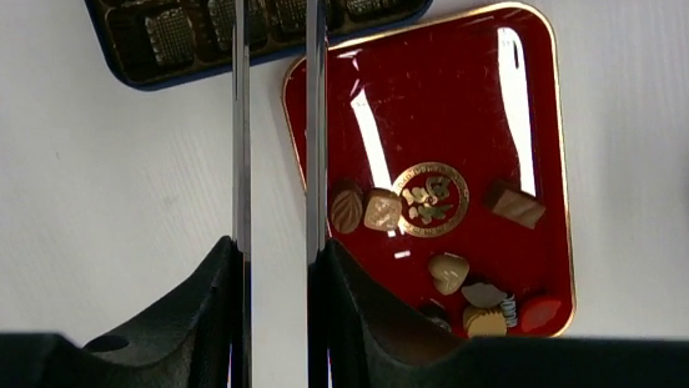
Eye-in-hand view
Query: Is it false that the cream heart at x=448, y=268 sits right of the photo's centre?
Result: no
Query: To keep the cream heart in view, which half of the photo should you cover, the right or left?
Result: left
